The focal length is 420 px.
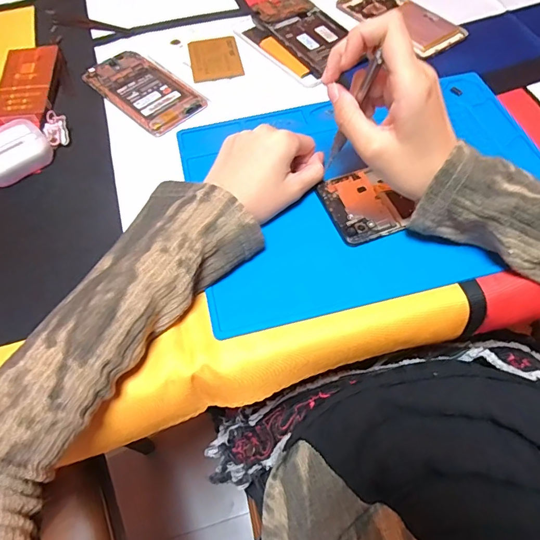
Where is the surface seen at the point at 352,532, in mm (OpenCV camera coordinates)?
(60, 191, 304)

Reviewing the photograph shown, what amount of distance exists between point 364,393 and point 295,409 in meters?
0.076

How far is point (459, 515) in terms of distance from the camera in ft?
0.896

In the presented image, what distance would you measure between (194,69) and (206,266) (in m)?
0.264

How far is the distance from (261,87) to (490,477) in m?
0.406

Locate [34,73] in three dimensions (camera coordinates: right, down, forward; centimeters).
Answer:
(-25.5, -21.2, 45.1)

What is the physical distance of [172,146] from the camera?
0.407 metres

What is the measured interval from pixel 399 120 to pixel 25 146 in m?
0.334

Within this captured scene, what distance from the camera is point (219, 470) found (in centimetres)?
41.3

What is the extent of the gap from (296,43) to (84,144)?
0.259 meters

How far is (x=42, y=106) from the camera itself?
43.6 centimetres

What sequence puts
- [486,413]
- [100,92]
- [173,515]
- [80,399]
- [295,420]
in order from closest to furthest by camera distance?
1. [80,399]
2. [486,413]
3. [295,420]
4. [100,92]
5. [173,515]

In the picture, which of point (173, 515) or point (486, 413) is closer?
point (486, 413)

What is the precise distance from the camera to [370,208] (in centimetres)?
35.0

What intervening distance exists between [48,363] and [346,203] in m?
0.249

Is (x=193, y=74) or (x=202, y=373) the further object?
(x=193, y=74)

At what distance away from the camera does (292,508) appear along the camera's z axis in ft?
1.079

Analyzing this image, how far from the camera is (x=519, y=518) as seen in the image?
0.895 feet

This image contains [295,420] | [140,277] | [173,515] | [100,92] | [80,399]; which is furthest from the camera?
[173,515]

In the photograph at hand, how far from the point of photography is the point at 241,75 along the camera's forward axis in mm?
453

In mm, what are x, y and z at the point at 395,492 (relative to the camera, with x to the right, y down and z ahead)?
(89, 159, 299)

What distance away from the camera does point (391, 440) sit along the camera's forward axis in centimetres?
31.9
